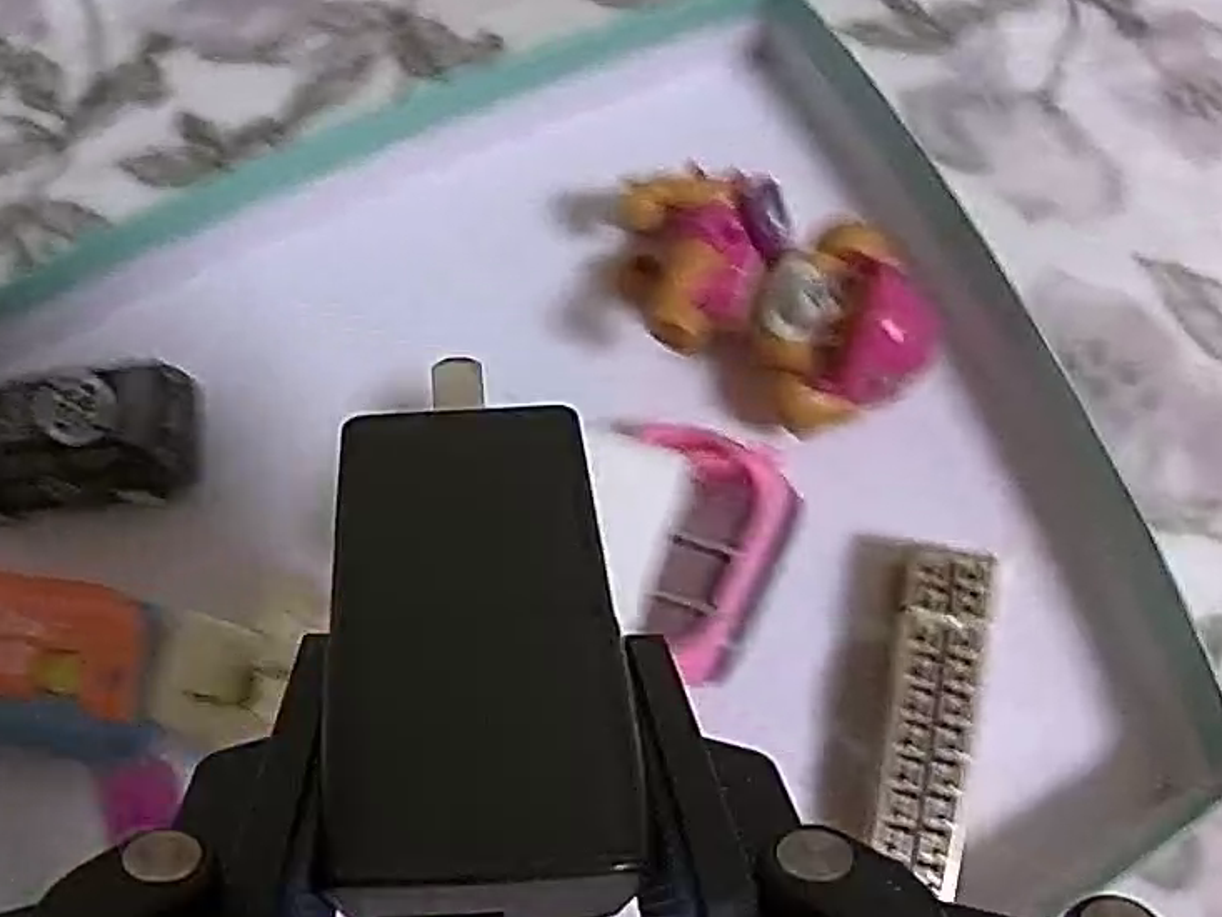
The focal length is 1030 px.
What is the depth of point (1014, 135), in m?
0.253
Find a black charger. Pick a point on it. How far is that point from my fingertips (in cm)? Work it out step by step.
Where the fingertips would meet: pixel (480, 684), depth ≈ 12.9 cm
Black charger: pixel (480, 751), depth ≈ 8.6 cm
Ahead = object depth - fingertip depth = 8.6 - 12.9 = -4.3 cm
Right of the fingertips ≈ 0.0 cm
Down from the fingertips ≈ -0.6 cm
Distance = √(ahead² + right² + down²) = √((-4.3)² + 0.0² + (-0.6)²) = 4.3 cm
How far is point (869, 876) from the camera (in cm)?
7.3
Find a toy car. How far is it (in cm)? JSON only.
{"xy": [45, 440], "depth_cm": 22.6}
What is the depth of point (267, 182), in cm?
25.2
